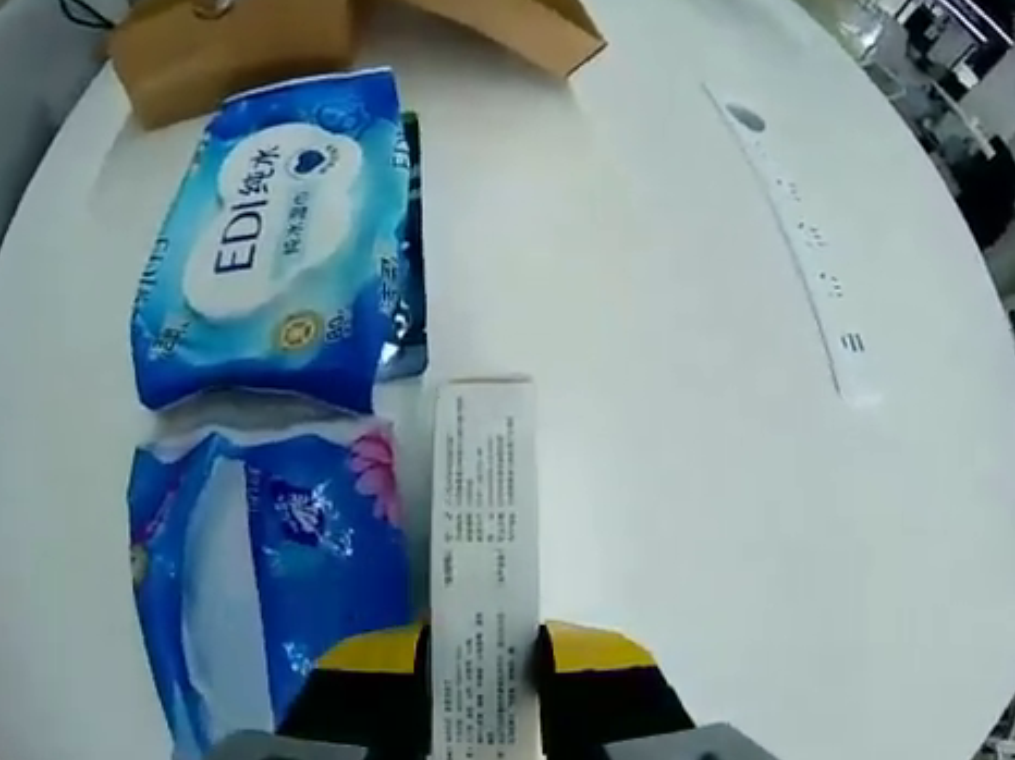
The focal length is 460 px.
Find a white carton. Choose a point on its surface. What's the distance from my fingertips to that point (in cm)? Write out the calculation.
Where the fingertips would meet: at (522, 612), depth: about 12.8 cm
White carton: at (486, 728), depth: about 9.3 cm
Ahead = object depth - fingertip depth = 9.3 - 12.8 = -3.5 cm
Right of the fingertips: about -1.1 cm
Down from the fingertips: about 1.8 cm
Distance = sqrt(ahead^2 + right^2 + down^2) = sqrt((-3.5)^2 + (-1.1)^2 + 1.8^2) = 4.1 cm
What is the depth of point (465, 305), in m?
0.20
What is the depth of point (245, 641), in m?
0.10
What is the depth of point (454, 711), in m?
0.10
